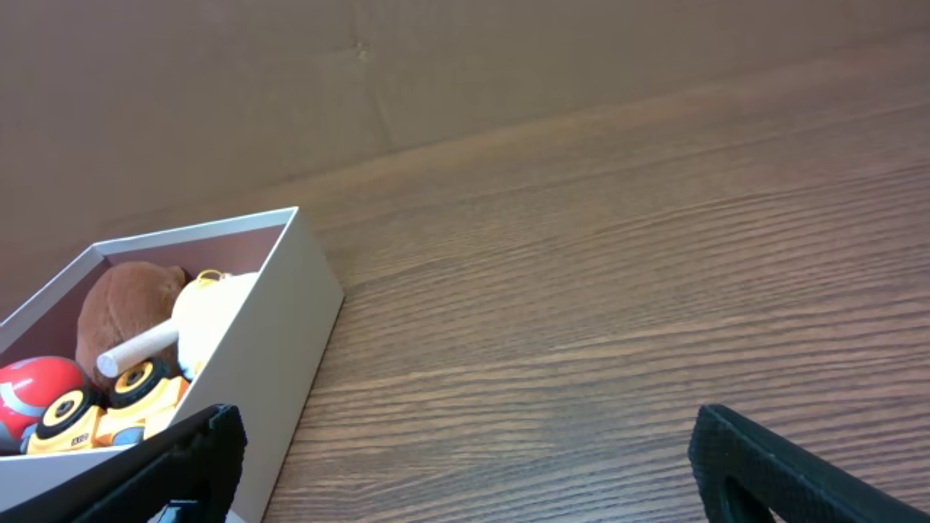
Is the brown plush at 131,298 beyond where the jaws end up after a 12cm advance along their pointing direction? Yep.
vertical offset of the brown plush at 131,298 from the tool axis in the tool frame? Down by 8.8cm.
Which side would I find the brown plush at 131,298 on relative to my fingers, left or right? left
